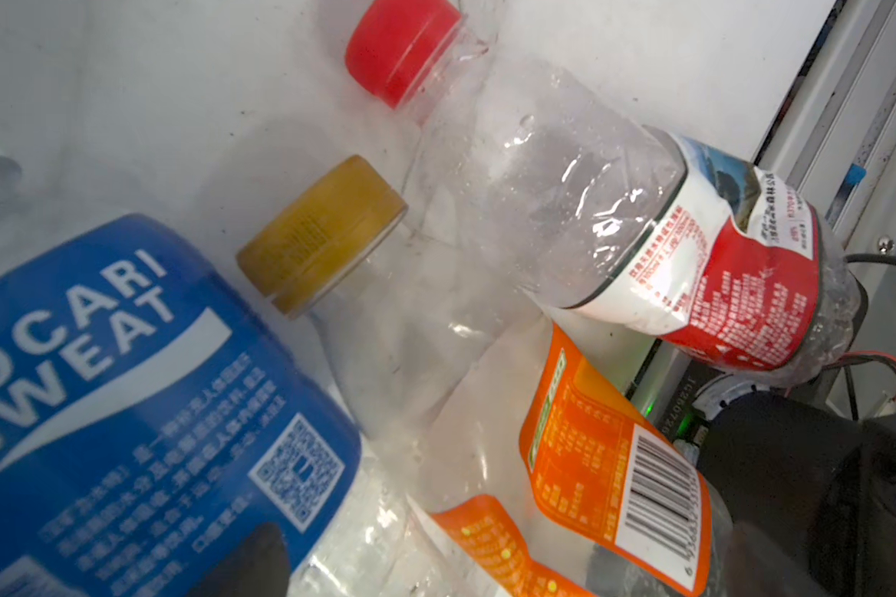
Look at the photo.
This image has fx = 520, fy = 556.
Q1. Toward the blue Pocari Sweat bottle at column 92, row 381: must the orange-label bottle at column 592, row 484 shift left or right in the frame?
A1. left

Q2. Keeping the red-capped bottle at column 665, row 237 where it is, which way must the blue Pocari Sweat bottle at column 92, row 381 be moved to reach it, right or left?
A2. right

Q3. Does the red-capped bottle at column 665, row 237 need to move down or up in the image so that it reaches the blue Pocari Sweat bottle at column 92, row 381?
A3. down

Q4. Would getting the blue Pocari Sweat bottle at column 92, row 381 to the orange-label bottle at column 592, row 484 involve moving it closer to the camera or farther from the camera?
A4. farther

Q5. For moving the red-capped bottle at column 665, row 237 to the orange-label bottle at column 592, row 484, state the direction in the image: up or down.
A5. down

